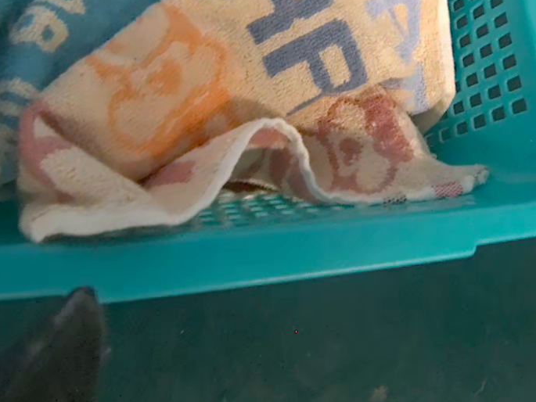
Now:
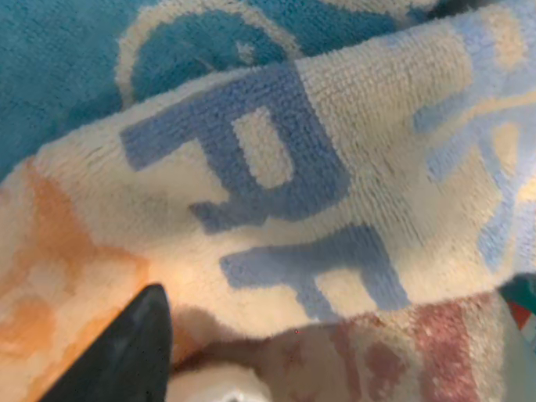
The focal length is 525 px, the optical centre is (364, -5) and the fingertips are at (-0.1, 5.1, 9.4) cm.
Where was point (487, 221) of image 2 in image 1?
[398, 44]
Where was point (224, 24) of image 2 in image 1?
out of view
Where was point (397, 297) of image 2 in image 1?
[360, 68]
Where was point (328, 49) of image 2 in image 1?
out of view
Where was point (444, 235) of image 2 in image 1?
[379, 41]
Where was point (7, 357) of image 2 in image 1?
[157, 91]
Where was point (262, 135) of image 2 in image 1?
out of view
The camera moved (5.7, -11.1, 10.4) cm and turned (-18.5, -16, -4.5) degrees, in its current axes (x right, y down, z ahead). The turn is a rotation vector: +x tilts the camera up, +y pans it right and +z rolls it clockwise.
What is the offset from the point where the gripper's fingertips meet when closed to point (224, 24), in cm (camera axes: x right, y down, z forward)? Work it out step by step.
Match in image 1: out of view, so can't triangulate
Estimated depth ≈ 12.3 cm
Right of the camera = (x - centre x) · depth / focal length = (224 - 364) · 12.3 / 525 = -3.3 cm
Down from the camera = (y - centre y) · depth / focal length = (24 - (-5)) · 12.3 / 525 = 0.7 cm
From the fingertips = (right, down, depth) - fingertips = (-3.3, 0.7, 12.3) - (-0.1, 5.1, 9.4) = (-3.2, -4.4, 2.9) cm
Between the fingers? no
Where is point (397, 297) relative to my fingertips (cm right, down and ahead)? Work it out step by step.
Match in image 1: (360, 68)
Lens distortion: small
Corrected for the turn = (360, 68) rotated by (18.5, 16, 4.5) degrees = (513, -99)
Disparity in y = -99 - 297 = -396 px
Pixels from centre = -99 - (-5) = -94 px
Depth = (focal length · move down - pixels from centre · move ahead) / disparity = (525 · (-11.1) - (-94) · 10.4) / (-396) = (-5827.5 - (-977.6)) / (-396) = -4849.9 / (-396) = 12.2 cm
Right of the camera ≈ 0.8 cm
Down from the camera ≈ 6.5 cm
From the fingertips = (right, down, depth) - fingertips = (0.8, 6.5, 12.2) - (-0.1, 5.1, 9.4) = (0.9, 1.4, 2.8) cm
Between the fingers? no
